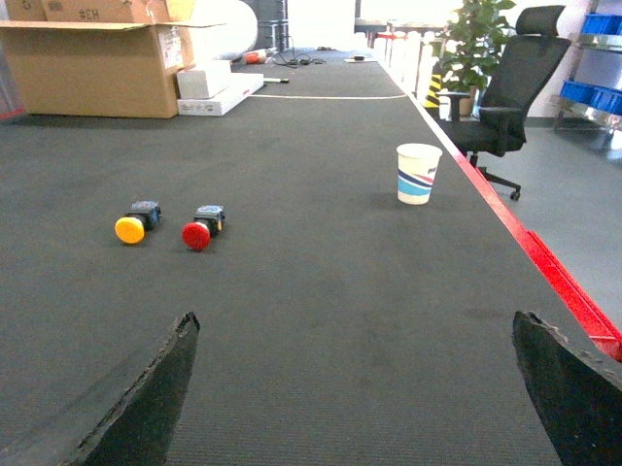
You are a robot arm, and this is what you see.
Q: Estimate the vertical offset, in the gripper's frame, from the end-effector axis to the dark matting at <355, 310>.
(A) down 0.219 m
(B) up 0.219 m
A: A
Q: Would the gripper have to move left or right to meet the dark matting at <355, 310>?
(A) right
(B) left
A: A
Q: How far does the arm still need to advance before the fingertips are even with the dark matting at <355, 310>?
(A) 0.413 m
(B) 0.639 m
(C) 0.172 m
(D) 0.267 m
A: D
